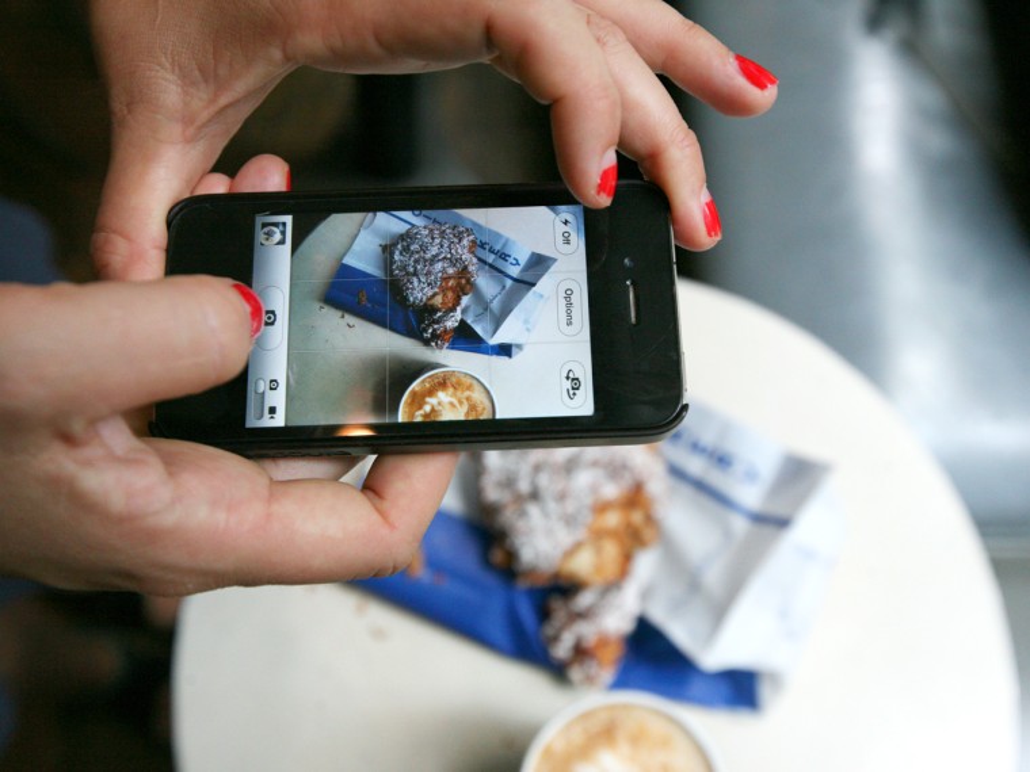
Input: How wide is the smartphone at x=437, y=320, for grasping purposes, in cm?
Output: The smartphone at x=437, y=320: about 5.7 cm.
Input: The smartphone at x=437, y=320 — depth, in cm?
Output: About 25.4 cm.
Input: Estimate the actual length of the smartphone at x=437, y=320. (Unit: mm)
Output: Estimated 114 mm.
